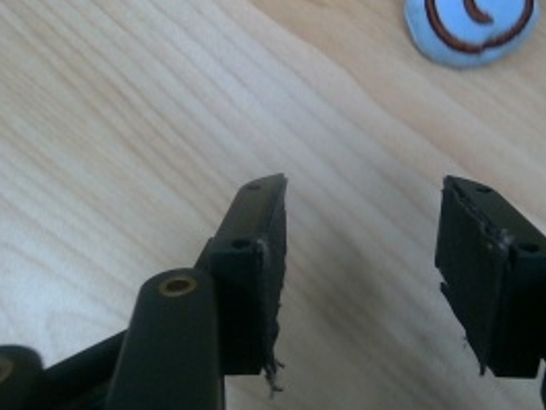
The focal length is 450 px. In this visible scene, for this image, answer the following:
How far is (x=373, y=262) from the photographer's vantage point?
130 millimetres

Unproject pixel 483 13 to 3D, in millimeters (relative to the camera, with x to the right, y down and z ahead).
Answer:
(68, -63, 138)

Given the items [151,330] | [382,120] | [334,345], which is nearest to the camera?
[151,330]

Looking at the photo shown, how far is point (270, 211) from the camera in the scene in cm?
8.7

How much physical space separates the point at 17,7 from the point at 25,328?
105 mm

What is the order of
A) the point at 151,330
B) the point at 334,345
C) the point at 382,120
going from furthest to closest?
the point at 382,120 > the point at 334,345 > the point at 151,330

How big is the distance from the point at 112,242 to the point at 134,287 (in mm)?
15

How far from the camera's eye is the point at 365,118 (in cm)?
14.4

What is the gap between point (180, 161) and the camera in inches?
5.48

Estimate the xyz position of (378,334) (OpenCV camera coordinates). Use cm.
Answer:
(3.0, 3.6, 12.4)

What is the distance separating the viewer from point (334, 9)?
15.7cm

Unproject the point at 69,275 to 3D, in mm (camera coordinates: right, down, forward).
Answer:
(-55, 19, 129)

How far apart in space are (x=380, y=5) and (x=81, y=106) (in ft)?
0.353

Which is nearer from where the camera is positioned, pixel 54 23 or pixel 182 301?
pixel 182 301

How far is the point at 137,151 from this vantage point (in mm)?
140

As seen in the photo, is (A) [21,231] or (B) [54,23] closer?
(A) [21,231]

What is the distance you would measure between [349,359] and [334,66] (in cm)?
9.4

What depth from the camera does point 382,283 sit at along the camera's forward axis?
0.129 metres

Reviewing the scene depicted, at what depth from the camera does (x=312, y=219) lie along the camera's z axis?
0.134 meters

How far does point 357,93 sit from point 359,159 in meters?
0.024

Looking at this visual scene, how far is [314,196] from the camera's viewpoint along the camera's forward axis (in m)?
0.136

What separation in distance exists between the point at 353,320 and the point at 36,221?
94 millimetres

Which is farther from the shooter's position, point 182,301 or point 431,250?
point 431,250
